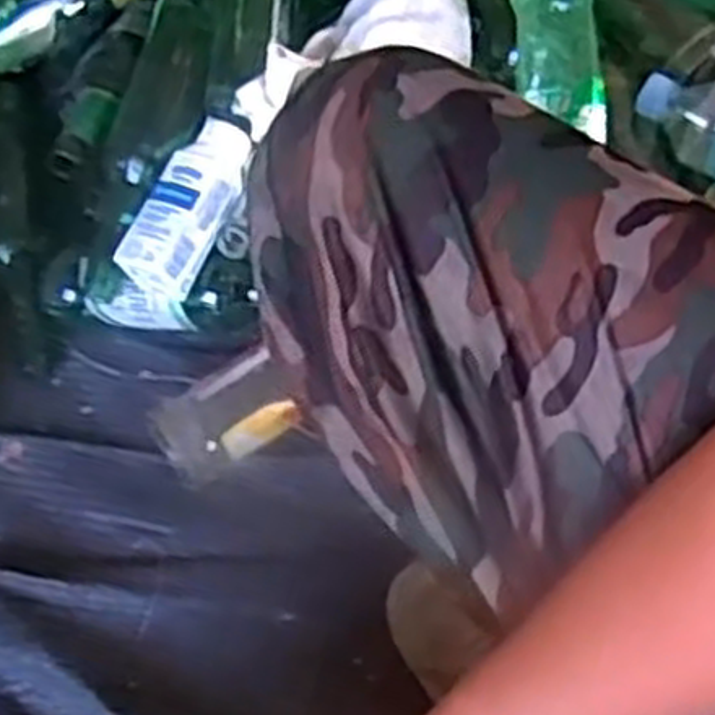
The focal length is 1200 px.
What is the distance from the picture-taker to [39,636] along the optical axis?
87.5 cm

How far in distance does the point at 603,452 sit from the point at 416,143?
0.139 meters

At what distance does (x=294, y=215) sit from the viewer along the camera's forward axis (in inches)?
19.32

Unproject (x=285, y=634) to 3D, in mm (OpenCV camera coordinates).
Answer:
(-50, 196, 878)

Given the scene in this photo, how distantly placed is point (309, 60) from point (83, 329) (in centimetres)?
28.7

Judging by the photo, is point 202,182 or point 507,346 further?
point 202,182

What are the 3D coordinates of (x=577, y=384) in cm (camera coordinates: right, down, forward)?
(8.4, 1.0, 45.5)

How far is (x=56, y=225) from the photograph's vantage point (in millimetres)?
997

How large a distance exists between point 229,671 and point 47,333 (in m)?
0.306

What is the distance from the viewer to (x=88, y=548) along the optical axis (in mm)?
917

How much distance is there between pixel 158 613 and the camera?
0.886 meters

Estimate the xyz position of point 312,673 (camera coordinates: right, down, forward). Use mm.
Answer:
(-30, 220, 864)

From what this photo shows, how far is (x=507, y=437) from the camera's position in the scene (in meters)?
0.464

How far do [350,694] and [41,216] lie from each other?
1.490 ft

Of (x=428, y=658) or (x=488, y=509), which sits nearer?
(x=488, y=509)

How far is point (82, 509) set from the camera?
92.9cm

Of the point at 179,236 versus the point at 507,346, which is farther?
the point at 179,236

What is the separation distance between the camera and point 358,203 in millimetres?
469

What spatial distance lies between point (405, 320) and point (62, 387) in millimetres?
580

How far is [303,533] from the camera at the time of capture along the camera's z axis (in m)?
0.901

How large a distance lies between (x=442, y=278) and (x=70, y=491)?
21.74 inches
